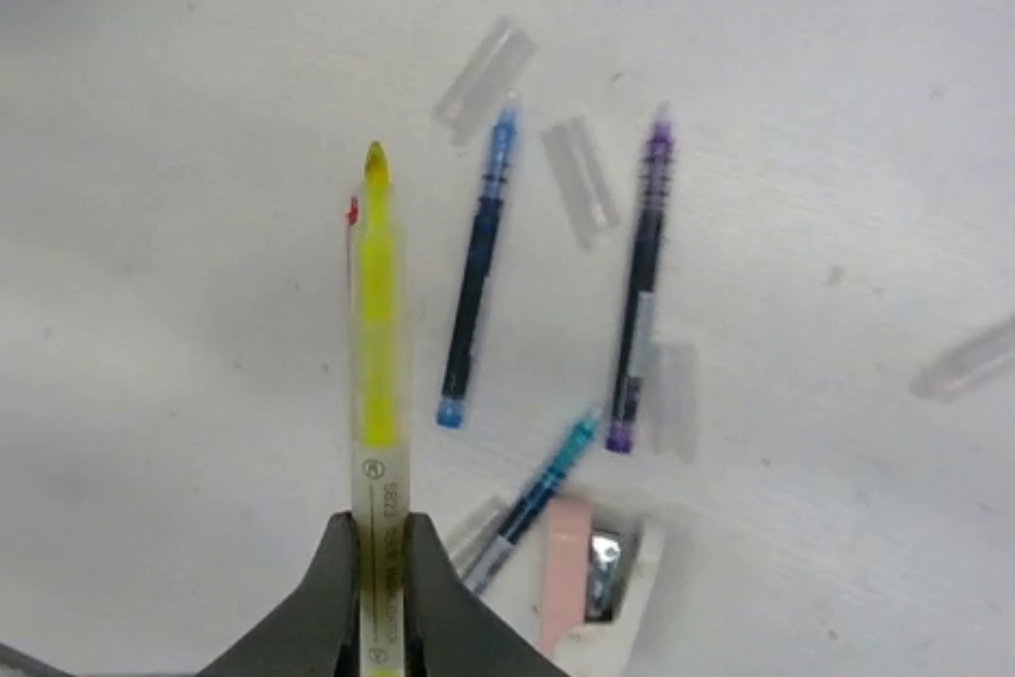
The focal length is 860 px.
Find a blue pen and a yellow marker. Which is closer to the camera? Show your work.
Blue pen: at (504, 133), depth ≈ 29.7 cm
Yellow marker: at (380, 339), depth ≈ 12.5 cm
Depths: 12.5 < 29.7
Closer to the camera: yellow marker
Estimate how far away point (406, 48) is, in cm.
30.6
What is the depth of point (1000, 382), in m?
0.283
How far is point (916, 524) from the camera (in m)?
0.296
